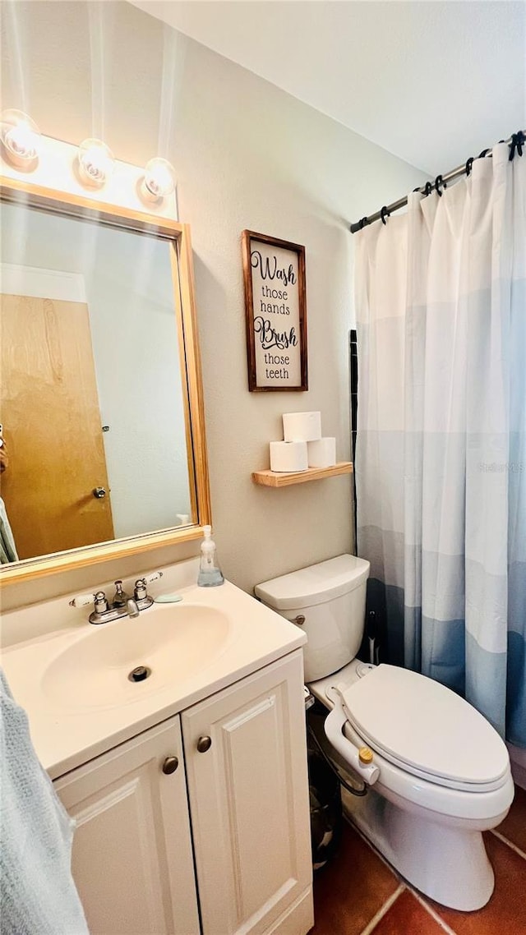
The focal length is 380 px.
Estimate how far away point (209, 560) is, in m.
1.124
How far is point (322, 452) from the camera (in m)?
1.334
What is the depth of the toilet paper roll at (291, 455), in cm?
123.0
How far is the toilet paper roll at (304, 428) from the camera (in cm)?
127.8
